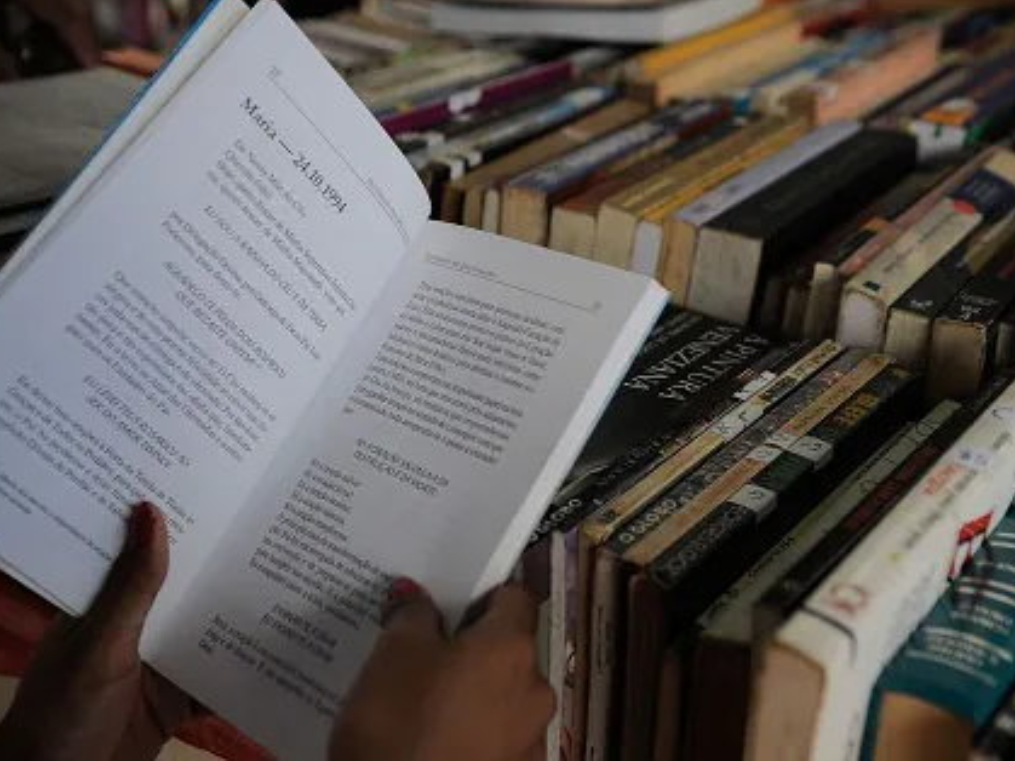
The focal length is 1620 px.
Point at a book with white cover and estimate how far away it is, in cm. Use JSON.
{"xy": [592, 6], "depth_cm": 130.9}
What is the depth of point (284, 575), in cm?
73.3
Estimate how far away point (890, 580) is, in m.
0.625
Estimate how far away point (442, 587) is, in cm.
69.3
